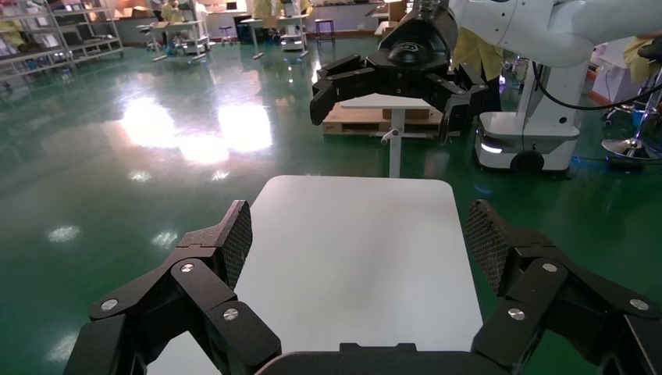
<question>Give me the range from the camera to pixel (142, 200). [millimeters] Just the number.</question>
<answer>1802</answer>
